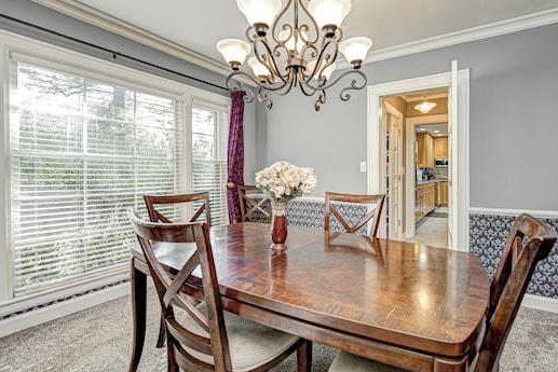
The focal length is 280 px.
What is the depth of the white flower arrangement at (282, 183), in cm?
150.1
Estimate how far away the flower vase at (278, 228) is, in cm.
154.2
